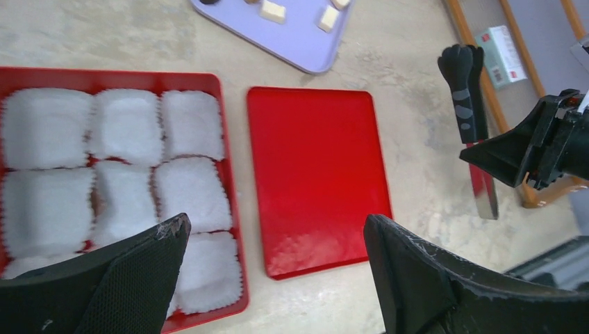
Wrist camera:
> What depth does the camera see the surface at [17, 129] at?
About 28.0 cm from the camera.
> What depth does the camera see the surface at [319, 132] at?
About 42.5 cm from the camera.
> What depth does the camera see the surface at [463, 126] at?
About 37.8 cm from the camera.
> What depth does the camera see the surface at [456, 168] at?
About 52.1 cm from the camera.
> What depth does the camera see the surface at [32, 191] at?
About 27.7 cm from the camera.
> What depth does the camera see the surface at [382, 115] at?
About 47.8 cm from the camera.
